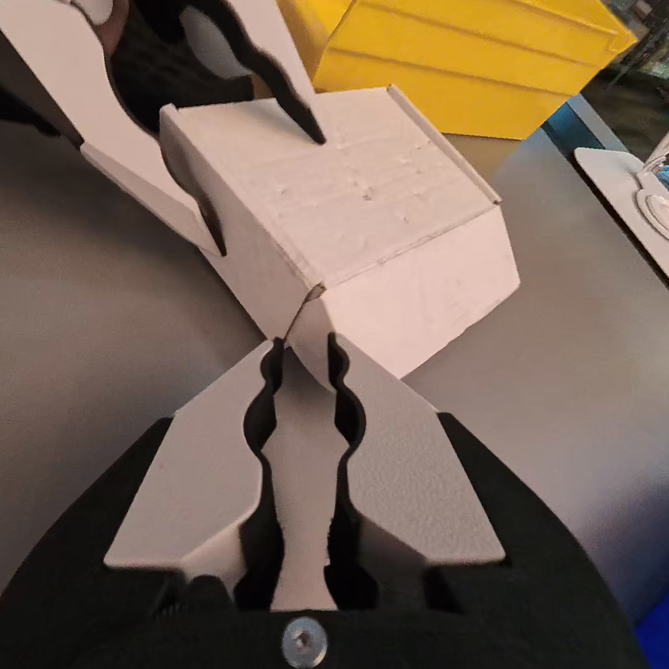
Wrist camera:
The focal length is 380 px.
Where along the depth axis is the spot at (321, 517), counting from the camera?
Answer: Depth: 0.158 m.
Which is further into the scene, the box located at (358, 203) or the spot at (126, 84)?
Answer: It's the spot at (126, 84).
Does the camera see the spot at (231, 360) at a greater distance than the spot at (467, 180)? Write 1 for yes and 0 for no.
Answer: 0
Which one's nearer, the spot at (652, 446) or the spot at (639, 619)?
Answer: The spot at (639, 619) is closest.
Please verify whether the lens is less than 0.095 m from the spot at (36, 178). Write 1 for yes and 0 for no.
Answer: 0
Please compute the straight-line distance between the box located at (358, 203) and the spot at (36, 178).
Answer: I get 0.157 m.
